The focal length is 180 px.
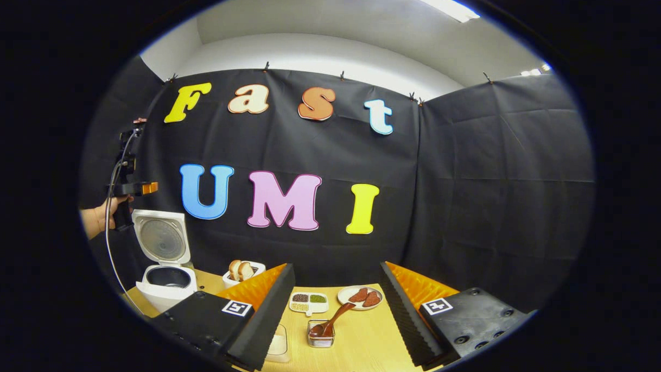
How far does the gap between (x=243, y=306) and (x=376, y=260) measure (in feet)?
3.268

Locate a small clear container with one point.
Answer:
[322, 335]

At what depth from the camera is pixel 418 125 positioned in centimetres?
106.2

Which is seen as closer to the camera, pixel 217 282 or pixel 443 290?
pixel 443 290

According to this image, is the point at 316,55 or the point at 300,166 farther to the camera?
the point at 316,55

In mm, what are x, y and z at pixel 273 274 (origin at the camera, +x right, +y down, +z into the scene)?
(-48, 82, 121)

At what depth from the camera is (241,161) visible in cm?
79.8

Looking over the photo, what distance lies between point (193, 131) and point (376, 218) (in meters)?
1.144

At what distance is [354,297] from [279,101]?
117.5 cm

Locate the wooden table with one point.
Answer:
(362, 335)

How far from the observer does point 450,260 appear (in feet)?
2.197

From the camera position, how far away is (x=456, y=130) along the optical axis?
0.784 meters

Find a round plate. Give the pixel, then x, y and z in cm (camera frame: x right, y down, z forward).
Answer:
(360, 298), at (12.6, 55.2, 59.8)

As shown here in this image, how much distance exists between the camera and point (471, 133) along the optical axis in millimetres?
683

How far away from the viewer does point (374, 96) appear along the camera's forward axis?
99.7 cm

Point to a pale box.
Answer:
(277, 344)

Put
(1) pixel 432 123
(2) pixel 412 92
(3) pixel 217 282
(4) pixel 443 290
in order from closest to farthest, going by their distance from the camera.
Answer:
(4) pixel 443 290 → (3) pixel 217 282 → (1) pixel 432 123 → (2) pixel 412 92

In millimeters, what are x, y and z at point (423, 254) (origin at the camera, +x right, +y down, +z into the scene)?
(538, 458, 841)

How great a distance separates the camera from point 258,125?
2.697ft

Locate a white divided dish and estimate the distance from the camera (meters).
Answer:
[308,301], 0.578 meters

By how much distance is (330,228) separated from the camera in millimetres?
868

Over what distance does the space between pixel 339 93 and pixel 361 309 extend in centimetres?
127.9
